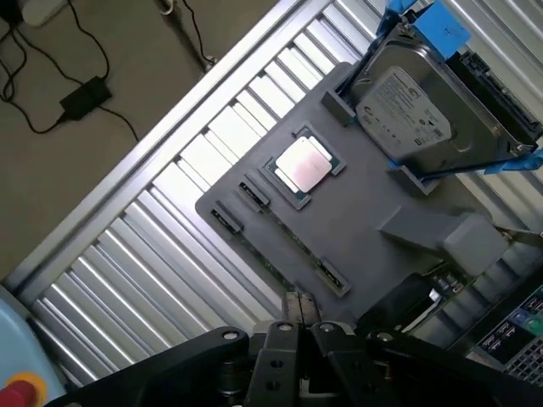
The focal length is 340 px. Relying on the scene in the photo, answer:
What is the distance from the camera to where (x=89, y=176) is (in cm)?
118.7

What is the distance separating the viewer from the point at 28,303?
13.37 inches

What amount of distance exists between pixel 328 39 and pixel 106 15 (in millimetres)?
1162

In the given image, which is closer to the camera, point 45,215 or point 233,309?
point 233,309

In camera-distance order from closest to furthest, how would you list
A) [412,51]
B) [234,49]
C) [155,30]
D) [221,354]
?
[221,354], [412,51], [234,49], [155,30]

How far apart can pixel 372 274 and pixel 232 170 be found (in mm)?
171

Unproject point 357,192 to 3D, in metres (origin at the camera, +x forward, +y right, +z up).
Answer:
(0.325, 0.084, 0.014)

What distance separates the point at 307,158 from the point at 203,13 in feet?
3.63

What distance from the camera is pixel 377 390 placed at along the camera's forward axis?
0.07 meters

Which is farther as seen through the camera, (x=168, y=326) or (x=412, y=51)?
(x=168, y=326)

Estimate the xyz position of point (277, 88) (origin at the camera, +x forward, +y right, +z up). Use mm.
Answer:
(331, 7, 118)

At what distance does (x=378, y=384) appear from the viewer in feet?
0.25

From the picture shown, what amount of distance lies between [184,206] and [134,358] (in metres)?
0.17

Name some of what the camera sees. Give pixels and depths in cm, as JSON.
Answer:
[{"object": "grey holder", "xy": [356, 220], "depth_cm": 32.6}, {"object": "hard drive", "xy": [407, 119], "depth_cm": 23.8}]

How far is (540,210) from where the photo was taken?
33.1 cm

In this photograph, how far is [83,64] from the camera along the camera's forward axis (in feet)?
3.82

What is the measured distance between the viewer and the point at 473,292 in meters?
0.34

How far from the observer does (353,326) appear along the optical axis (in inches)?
11.53
